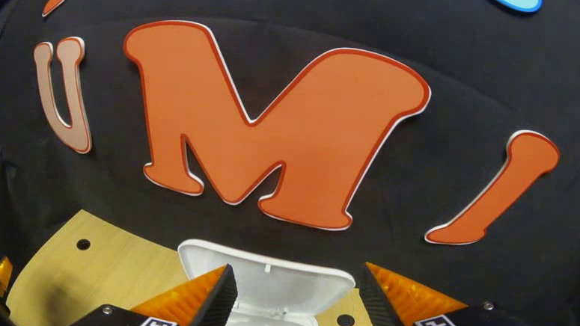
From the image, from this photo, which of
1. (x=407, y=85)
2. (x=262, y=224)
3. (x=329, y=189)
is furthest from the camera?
(x=262, y=224)

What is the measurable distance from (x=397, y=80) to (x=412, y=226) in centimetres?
26.1

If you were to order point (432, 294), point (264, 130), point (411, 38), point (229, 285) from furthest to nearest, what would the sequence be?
1. point (264, 130)
2. point (411, 38)
3. point (229, 285)
4. point (432, 294)

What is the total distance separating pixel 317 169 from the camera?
0.915ft

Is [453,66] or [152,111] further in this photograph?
[152,111]

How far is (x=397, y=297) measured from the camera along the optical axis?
0.294 ft

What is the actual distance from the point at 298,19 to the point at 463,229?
42.9 centimetres

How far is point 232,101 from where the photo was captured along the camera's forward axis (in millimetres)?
239

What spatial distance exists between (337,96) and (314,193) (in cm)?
14.5

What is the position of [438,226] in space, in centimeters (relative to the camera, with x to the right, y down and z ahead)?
(24.6, 11.9, 32.8)

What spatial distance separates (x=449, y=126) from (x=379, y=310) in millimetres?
228

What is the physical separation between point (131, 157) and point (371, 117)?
0.349m

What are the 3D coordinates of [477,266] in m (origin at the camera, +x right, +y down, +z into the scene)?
(0.436, 0.273, 0.381)

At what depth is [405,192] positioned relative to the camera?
0.291 meters

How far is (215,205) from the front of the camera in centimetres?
36.1

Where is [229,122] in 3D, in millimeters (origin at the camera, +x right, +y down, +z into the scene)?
(-67, -50, 256)

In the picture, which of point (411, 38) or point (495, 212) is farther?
point (495, 212)

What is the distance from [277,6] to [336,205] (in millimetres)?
279

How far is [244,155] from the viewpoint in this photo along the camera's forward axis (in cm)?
28.2

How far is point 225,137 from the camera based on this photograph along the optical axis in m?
0.268

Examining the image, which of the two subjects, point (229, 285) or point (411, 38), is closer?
point (229, 285)

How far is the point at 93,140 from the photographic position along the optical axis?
0.314 metres

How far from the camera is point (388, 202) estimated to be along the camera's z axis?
1.004 ft
